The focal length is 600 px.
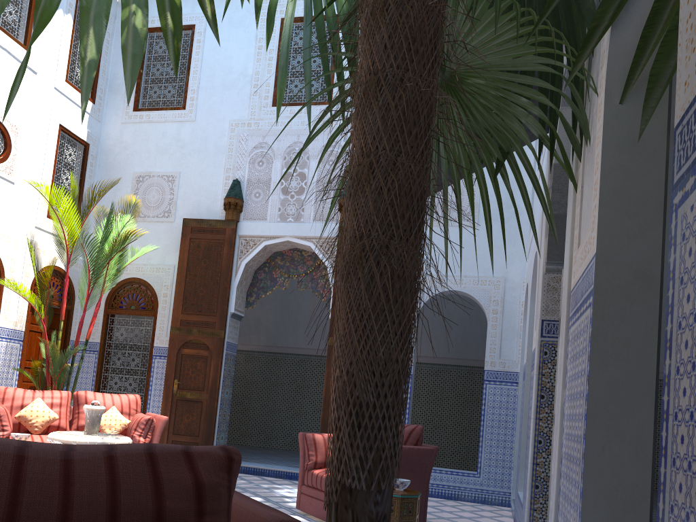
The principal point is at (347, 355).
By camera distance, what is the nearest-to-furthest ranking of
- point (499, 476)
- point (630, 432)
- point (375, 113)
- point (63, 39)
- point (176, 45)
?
1. point (375, 113)
2. point (630, 432)
3. point (176, 45)
4. point (499, 476)
5. point (63, 39)

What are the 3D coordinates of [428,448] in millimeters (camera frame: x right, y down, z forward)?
(517, 598, 3823)

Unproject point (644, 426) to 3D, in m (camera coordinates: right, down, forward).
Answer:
(0.70, 0.17, 1.41)

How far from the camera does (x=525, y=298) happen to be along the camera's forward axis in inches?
205

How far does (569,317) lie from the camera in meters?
1.93

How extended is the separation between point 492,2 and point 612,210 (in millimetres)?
999

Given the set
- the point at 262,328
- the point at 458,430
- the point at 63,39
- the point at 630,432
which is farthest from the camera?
the point at 262,328

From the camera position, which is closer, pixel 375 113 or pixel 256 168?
pixel 375 113

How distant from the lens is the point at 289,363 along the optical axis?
8.25 meters

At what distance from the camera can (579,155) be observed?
74.8 inches

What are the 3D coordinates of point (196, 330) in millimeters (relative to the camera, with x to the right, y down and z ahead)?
(-1521, -245, 5989)

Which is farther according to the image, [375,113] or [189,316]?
[189,316]

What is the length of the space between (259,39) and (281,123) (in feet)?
3.27

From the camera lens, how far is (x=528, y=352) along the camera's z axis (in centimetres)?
433

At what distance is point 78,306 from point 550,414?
208 inches

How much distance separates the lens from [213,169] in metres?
6.25

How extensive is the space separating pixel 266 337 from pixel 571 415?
22.7 ft

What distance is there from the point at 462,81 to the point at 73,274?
551 centimetres

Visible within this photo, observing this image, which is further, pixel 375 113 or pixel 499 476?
pixel 499 476

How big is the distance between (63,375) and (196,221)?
78.0 inches

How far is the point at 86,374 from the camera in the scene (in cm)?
634

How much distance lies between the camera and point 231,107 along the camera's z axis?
6.28 meters

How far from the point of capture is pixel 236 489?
487 cm
